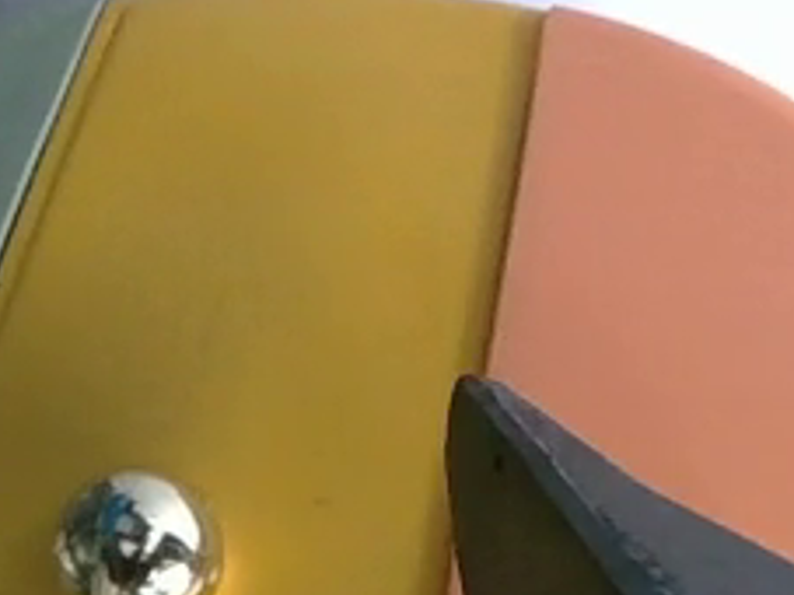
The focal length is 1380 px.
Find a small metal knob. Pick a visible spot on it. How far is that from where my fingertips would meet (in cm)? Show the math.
Where the fingertips would meet: at (196, 407), depth ≈ 14.9 cm
Small metal knob: at (141, 544), depth ≈ 17.4 cm
Forward = object depth − fingertip depth = 17.4 − 14.9 = 2.5 cm
Right of the fingertips ≈ -0.7 cm
Down from the fingertips ≈ 2.1 cm
Total distance = √(forward² + right² + down²) = √(2.5² + (-0.7)² + 2.1²) = 3.3 cm
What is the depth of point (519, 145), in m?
0.20
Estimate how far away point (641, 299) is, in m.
0.19
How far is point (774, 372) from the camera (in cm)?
18.1
